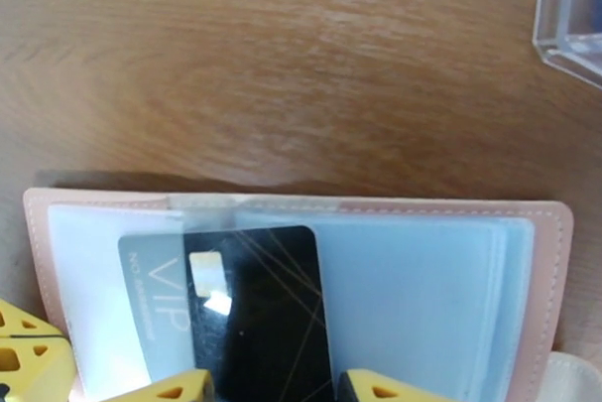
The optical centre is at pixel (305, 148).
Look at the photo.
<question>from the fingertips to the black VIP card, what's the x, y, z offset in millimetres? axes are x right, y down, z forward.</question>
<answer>[-9, -16, 6]</answer>
